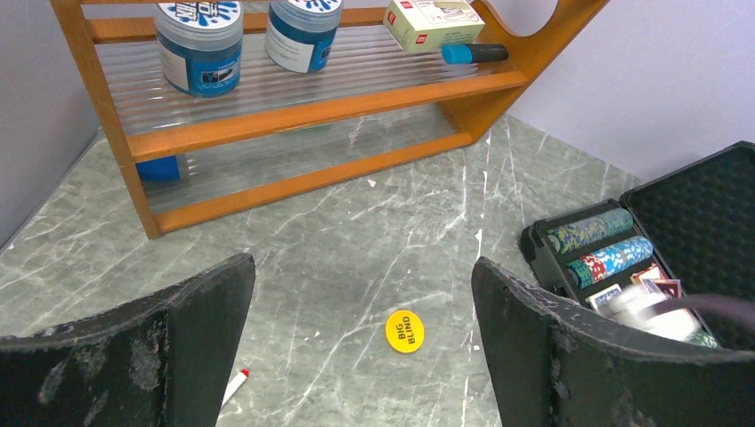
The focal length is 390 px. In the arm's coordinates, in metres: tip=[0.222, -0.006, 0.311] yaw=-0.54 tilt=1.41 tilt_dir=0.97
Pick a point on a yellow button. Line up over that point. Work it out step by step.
Yellow button: pixel (405, 330)
Going straight down, the gripper lands at: (265, 366)
Gap right in the picture ≈ 0.157 m
Gap up in the picture ≈ 0.049 m
Picture right, in the arm's axes = (cos(yaw), sin(yaw)) = (cos(-0.54), sin(-0.54)) = (0.858, -0.514)
Picture up, in the arm's axes = (-sin(yaw), cos(yaw)) = (0.514, 0.858)
Move = gap right · picture right + gap up · picture up = 0.157 · (0.858, -0.514) + 0.049 · (0.514, 0.858) = (0.160, -0.039) m
Goal = tip + move = (0.222, -0.006) + (0.160, -0.039) = (0.382, -0.045) m
Distance to move = √(0.160² + (-0.039)²) = 0.165 m
Lined up before moving (within 0.02 m)? 0.165 ≥ 0.02, so no
